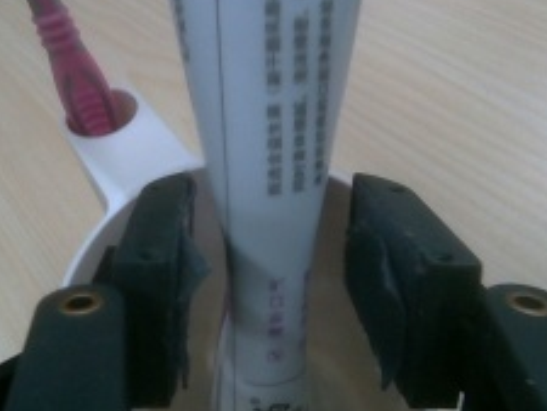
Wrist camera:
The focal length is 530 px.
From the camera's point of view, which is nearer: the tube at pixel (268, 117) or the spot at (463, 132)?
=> The tube at pixel (268, 117).
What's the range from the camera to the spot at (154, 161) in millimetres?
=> Approx. 131 mm.
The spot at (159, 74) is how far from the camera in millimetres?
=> Approx. 301 mm.
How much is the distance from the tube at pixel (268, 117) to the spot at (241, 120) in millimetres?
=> Approx. 4 mm.
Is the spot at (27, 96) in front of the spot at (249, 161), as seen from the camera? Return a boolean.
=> False
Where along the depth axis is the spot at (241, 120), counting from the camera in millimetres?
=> Approx. 84 mm.
